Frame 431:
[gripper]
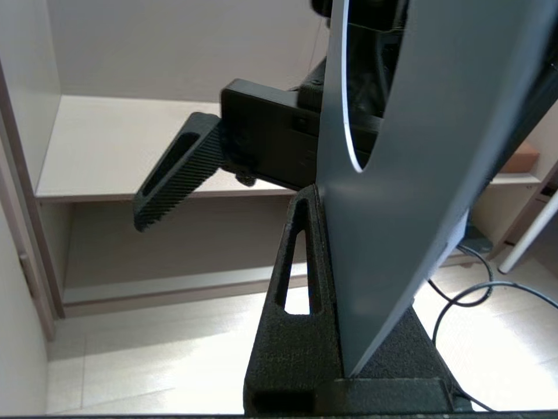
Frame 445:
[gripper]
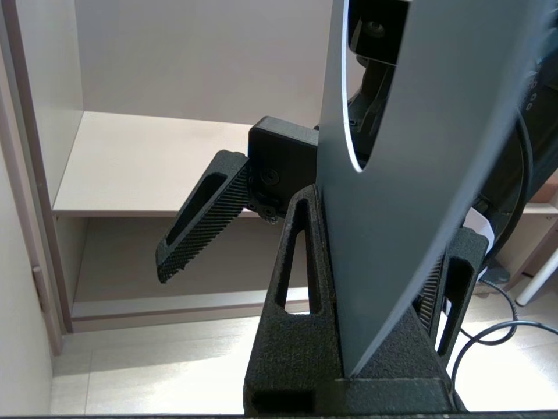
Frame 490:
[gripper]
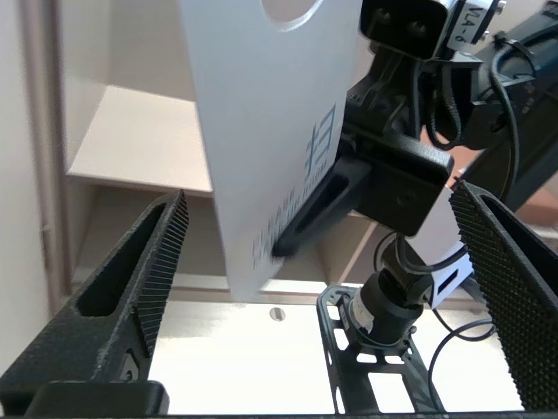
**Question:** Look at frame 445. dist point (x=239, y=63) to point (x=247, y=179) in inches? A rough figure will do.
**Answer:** Estimated: 39 in.

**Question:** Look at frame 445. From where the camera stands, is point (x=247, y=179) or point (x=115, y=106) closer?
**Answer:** Point (x=247, y=179).

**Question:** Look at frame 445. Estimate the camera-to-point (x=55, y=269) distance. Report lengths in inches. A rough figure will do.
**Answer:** I'd estimate 32 in.

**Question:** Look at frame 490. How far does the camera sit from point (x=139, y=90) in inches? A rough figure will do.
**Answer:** 46 in.

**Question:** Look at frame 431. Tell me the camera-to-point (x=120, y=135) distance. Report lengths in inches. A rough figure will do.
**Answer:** Depth: 39 in.

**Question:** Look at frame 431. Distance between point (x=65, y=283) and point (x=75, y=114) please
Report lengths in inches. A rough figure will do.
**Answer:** 18 in or so.

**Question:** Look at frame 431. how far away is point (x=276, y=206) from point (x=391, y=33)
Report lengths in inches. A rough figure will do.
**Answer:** approx 50 in

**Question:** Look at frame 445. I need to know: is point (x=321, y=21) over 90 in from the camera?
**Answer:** no

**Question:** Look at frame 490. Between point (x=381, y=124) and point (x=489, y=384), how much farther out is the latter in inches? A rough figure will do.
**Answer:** Point (x=489, y=384) is 38 in farther back.

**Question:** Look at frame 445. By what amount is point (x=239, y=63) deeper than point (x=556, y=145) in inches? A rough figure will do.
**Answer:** Estimated 31 in.

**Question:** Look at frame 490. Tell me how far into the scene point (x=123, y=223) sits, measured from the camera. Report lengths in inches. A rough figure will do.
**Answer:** It's roughly 48 in from the lens.

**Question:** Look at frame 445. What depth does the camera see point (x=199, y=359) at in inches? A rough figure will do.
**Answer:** Around 39 in.

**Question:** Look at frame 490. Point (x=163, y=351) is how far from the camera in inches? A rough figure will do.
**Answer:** Around 38 in.

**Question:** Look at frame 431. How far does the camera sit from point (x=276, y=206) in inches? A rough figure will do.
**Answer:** It's about 57 in away.

